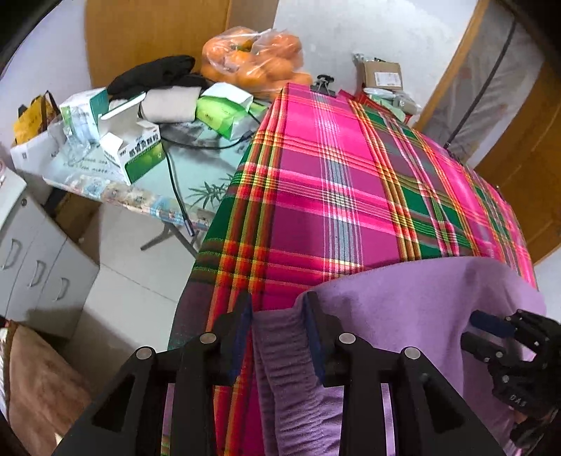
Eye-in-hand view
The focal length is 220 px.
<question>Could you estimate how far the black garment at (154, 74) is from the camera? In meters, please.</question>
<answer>0.306 m</answer>
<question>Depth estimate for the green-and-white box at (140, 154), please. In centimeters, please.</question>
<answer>27.5 cm</answer>
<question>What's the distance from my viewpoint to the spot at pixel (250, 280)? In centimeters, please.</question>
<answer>13.5 cm</answer>
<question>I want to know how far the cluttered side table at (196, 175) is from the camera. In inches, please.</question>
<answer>12.8 in</answer>
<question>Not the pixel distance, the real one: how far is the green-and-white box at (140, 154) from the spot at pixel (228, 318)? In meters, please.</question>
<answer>0.322 m</answer>
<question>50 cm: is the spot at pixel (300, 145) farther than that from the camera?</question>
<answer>no</answer>
